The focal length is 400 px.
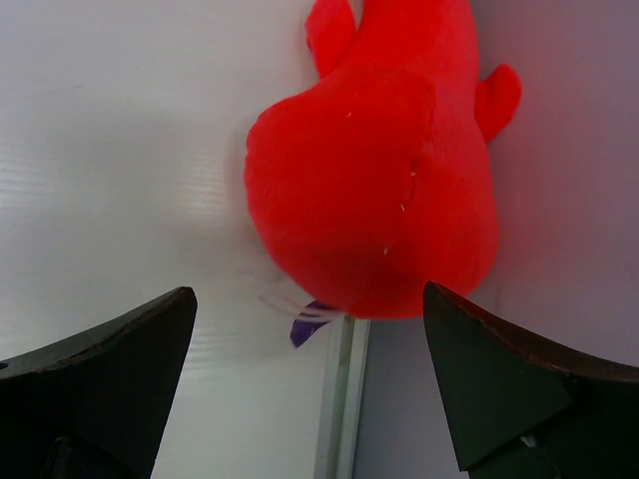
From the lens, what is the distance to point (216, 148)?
21.1cm

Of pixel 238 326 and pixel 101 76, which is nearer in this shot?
pixel 101 76

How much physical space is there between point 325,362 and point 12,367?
0.662ft

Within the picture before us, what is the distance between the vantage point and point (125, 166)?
195 millimetres

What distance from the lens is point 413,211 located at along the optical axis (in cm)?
14.9

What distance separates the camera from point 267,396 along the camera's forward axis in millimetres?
244

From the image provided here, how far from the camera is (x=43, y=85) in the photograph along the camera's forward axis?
17.7 cm

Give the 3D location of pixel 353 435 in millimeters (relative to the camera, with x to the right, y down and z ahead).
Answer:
(23, 138, 280)

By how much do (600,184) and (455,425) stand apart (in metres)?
0.121

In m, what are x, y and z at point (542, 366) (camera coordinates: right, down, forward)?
(0.040, 0.022, 0.070)

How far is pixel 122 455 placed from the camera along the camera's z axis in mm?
94

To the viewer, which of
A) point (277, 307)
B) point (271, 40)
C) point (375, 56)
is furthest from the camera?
point (277, 307)

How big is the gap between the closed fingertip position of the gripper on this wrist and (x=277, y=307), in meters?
0.094

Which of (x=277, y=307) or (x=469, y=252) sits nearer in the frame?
(x=469, y=252)

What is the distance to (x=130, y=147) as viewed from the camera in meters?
0.195

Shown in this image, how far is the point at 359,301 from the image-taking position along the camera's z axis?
167mm

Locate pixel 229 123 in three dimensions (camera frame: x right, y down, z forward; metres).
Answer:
(-0.050, -0.064, 0.212)

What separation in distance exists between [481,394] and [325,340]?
16.9 cm

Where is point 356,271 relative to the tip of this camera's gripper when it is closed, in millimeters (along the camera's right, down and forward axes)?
(19, -7, 10)

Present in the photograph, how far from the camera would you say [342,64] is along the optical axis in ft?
0.642

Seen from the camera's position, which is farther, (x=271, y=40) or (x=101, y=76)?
(x=271, y=40)

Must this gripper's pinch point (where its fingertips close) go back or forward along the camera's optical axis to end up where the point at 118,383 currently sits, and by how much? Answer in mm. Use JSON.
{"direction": "back", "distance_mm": 56}

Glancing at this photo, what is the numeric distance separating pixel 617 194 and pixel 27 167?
25.6cm

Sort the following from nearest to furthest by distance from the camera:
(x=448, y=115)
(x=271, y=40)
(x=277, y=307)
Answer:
(x=448, y=115) → (x=271, y=40) → (x=277, y=307)

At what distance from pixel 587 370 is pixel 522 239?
0.141m

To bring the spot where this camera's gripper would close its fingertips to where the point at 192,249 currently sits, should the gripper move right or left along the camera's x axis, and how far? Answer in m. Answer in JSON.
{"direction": "left", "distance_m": 0.065}

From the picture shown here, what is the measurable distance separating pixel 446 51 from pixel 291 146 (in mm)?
90
